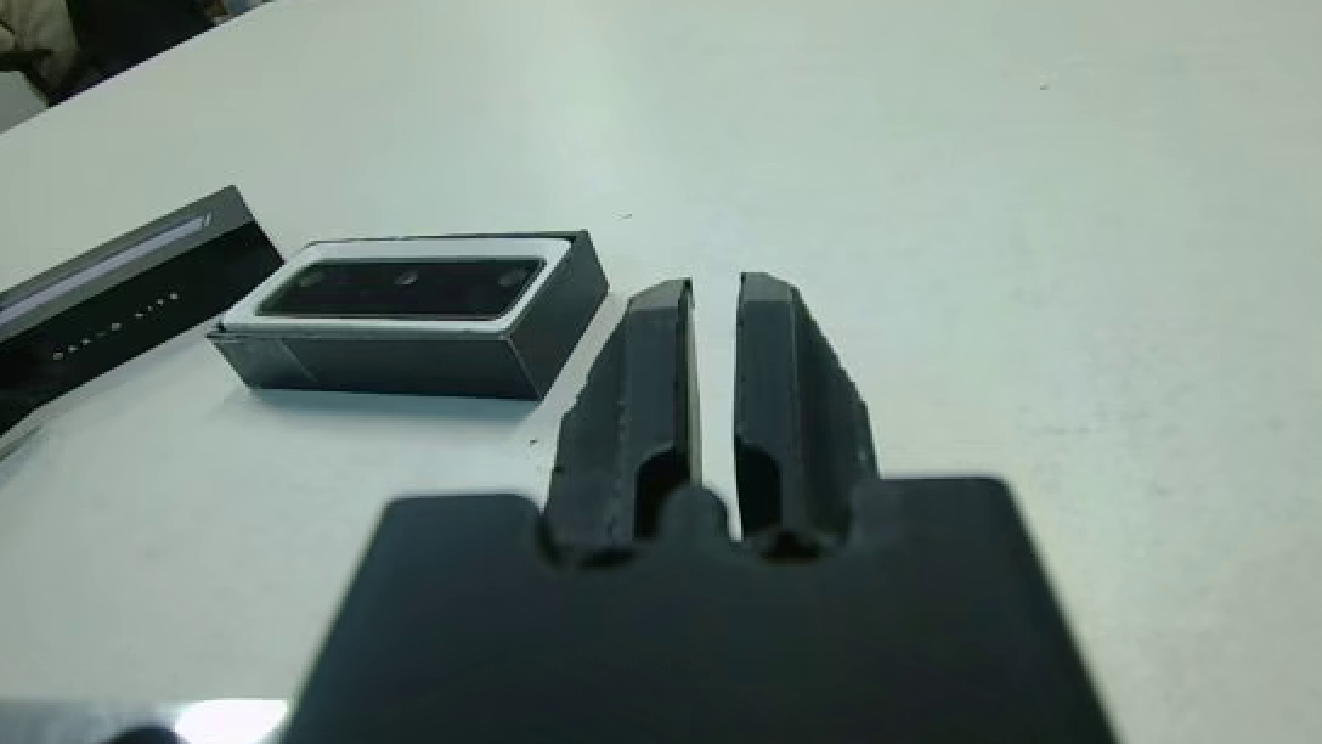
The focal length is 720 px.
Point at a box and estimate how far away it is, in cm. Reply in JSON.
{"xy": [416, 314], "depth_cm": 19.2}
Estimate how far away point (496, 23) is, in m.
0.527
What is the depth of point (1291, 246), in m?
0.170
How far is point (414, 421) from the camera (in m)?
0.192
